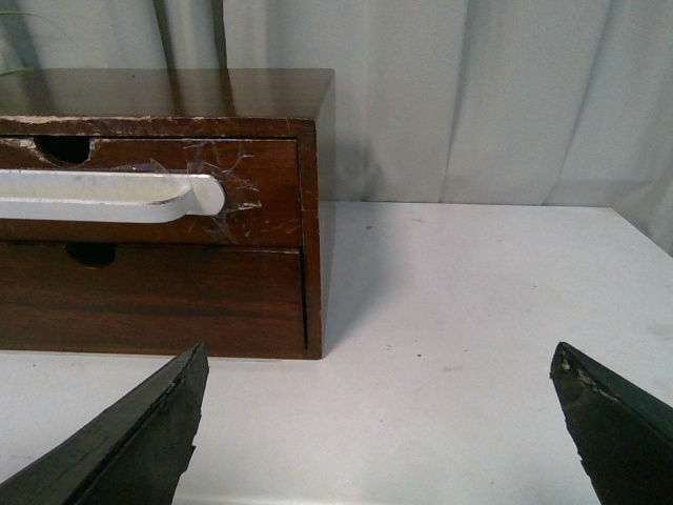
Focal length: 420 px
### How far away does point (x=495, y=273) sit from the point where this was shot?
502 millimetres

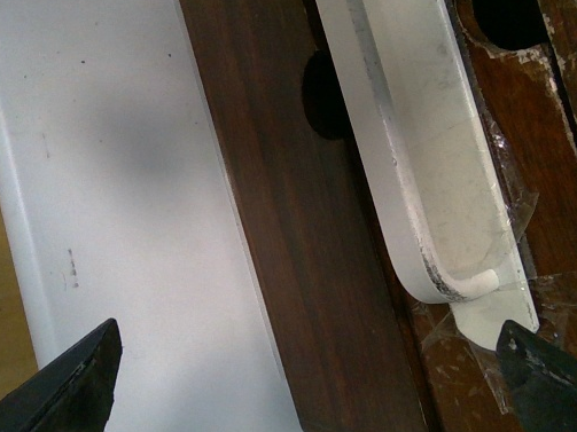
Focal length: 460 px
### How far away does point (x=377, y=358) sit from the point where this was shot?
202 millimetres

